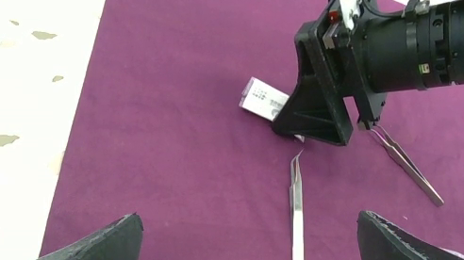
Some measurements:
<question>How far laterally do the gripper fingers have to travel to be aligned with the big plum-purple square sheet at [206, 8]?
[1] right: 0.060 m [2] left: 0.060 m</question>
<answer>[2]</answer>
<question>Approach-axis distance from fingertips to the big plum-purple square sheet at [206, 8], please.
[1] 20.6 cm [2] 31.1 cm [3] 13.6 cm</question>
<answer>[2]</answer>
